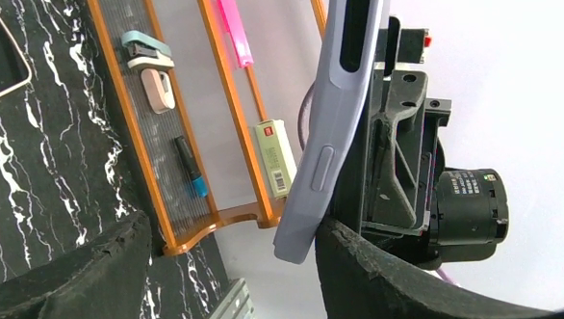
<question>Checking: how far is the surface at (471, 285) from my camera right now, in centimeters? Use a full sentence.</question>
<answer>From the lens, the surface at (471, 285) is about 73.0 centimeters away.</answer>
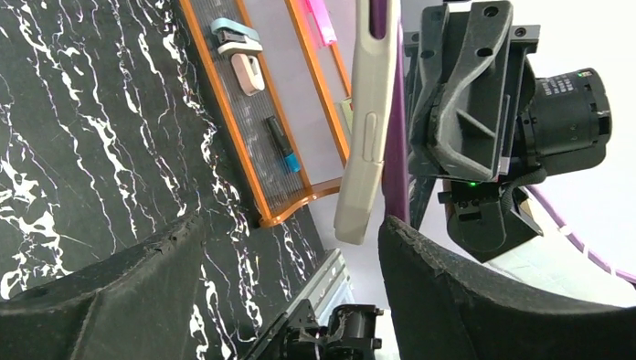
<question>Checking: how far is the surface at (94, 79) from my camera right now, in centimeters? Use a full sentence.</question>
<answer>From the lens, the surface at (94, 79) is about 39.8 centimeters away.</answer>
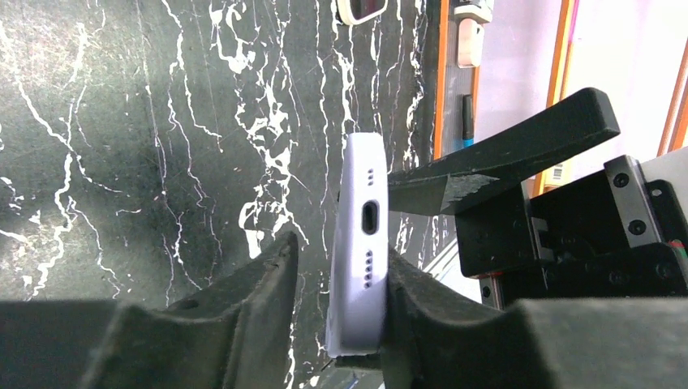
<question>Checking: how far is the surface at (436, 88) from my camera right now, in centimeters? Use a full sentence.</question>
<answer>From the lens, the surface at (436, 88) is about 51.4 centimeters away.</answer>
